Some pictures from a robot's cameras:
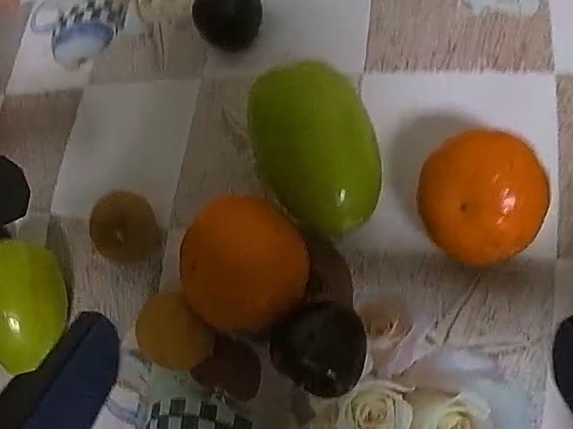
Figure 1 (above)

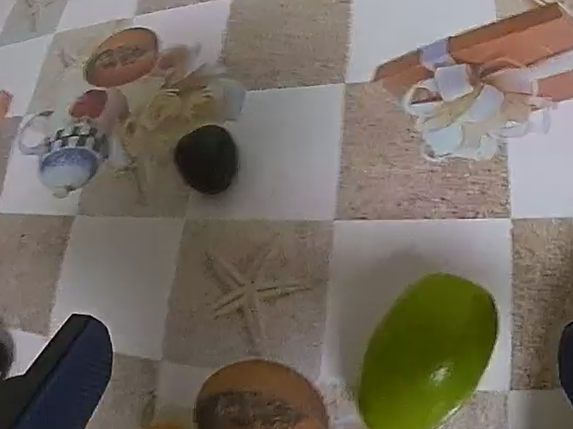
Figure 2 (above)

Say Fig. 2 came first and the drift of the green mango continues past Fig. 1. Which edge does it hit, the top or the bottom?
the top
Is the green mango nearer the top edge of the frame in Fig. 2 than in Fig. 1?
no
